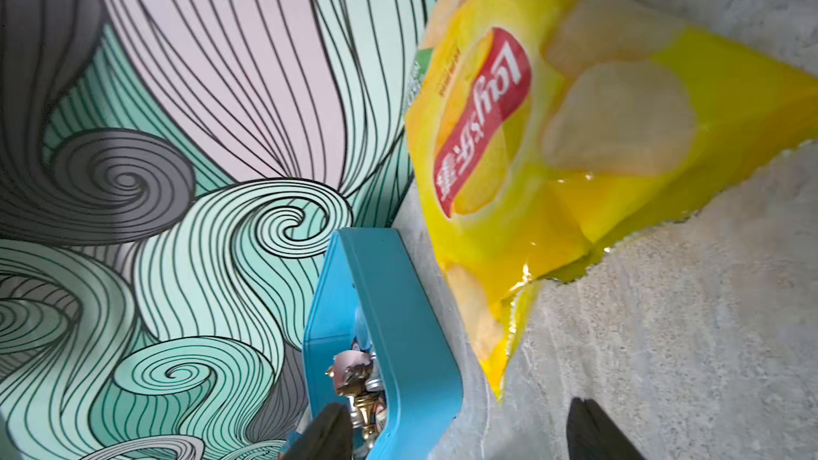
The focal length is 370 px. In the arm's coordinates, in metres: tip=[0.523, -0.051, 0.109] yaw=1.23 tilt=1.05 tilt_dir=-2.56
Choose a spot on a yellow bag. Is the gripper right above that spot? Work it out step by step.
Yellow bag: pixel (571, 113)
Spot straight below the gripper: (661, 352)
Error right in the picture ≈ 0.005 m (measured in the arm's xy plane; from this camera angle, the point appears left of the landing spot)
Error up in the picture ≈ 0.084 m
Picture right, in the arm's axes = (cos(yaw), sin(yaw)) = (cos(1.23), sin(1.23)) = (0.334, 0.942)
Picture up, in the arm's axes = (-sin(yaw), cos(yaw)) = (-0.942, 0.334)
Move = error right × picture right + error up × picture up = 0.005 × (0.334, 0.942) + 0.084 × (-0.942, 0.334) = (-0.077, 0.033) m
New position = tip + move = (0.523, -0.051) + (-0.077, 0.033) = (0.446, -0.018) m
Length of the move = √((-0.077)² + 0.033²) = 0.084 m
Lined up (within 0.02 m)? 0.084 ≥ 0.02, so no
